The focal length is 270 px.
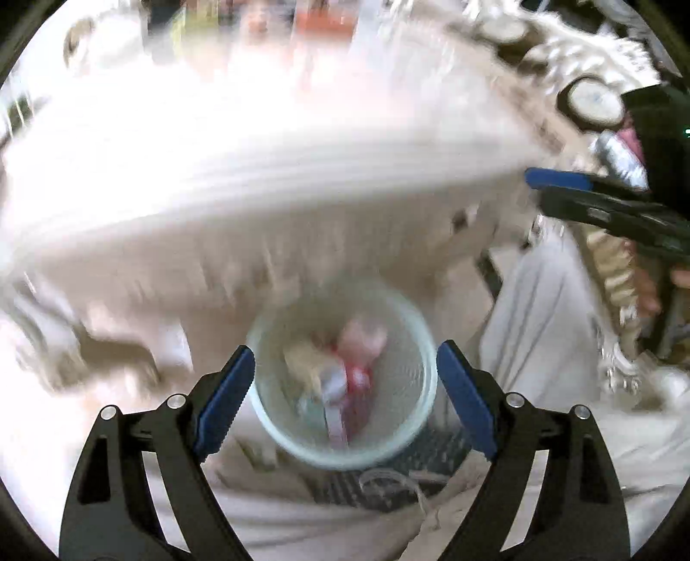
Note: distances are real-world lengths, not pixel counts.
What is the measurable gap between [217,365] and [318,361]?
0.284 metres

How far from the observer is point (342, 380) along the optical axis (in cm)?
34.7

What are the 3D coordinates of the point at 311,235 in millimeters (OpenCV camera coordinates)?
(-26, -36, 205)

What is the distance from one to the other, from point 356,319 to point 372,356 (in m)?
0.071

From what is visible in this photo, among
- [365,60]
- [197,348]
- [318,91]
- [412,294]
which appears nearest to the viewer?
[318,91]

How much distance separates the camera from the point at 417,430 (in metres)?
0.297

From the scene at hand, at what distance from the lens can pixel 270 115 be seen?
0.121 m

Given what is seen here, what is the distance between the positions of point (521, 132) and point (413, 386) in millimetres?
369

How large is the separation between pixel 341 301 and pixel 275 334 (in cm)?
11.9

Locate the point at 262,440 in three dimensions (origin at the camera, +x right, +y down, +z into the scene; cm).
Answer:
(-14.8, 28.8, 40.0)

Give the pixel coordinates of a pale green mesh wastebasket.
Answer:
(414, 414)

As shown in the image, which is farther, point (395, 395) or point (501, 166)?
point (395, 395)

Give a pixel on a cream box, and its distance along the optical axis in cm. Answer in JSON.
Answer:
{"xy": [302, 363], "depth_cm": 35.3}

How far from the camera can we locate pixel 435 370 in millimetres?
344

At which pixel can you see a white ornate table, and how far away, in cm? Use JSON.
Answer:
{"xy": [259, 181], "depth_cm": 11.2}

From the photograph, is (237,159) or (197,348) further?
(197,348)

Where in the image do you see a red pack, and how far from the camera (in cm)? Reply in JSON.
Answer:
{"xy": [360, 376], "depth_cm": 36.5}

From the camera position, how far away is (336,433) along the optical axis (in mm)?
322

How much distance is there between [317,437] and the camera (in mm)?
300

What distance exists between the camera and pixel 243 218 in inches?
5.24

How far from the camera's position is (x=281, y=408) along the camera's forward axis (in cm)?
31.5
